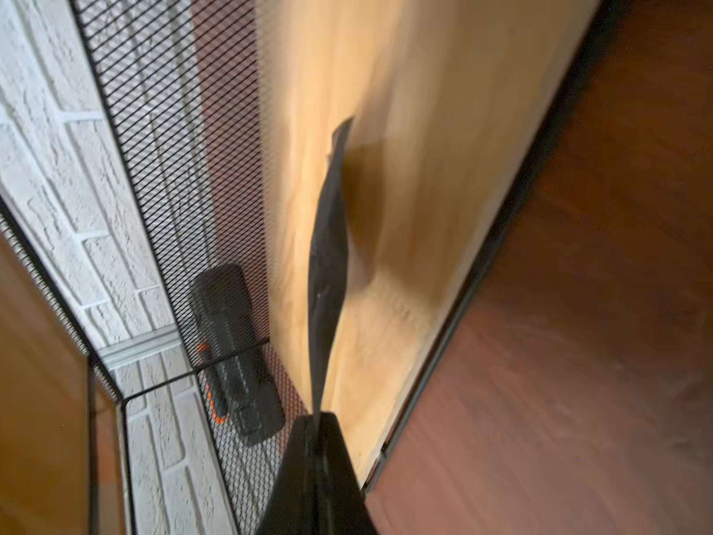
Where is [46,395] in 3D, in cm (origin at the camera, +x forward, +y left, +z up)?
(13.9, 16.4, -6.3)

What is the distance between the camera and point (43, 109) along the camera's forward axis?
0.992ft

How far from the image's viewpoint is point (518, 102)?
0.245 feet

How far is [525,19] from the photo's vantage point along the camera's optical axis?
69mm

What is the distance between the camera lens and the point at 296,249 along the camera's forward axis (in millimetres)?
190

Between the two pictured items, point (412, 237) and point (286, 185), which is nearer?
point (412, 237)

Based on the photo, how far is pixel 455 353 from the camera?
0.396ft

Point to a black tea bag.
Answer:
[326, 259]

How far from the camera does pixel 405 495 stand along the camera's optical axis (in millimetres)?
181

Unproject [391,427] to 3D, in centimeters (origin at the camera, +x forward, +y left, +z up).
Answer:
(16.6, -1.8, -8.0)

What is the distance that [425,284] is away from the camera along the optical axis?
114mm

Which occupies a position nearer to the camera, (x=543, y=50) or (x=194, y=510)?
(x=543, y=50)

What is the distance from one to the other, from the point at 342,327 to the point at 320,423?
0.083 meters

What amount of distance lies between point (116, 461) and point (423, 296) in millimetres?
227

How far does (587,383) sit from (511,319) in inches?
0.86

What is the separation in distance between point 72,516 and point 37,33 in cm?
41.5

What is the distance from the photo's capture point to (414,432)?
15.8 centimetres

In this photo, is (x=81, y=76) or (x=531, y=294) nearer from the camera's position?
(x=531, y=294)
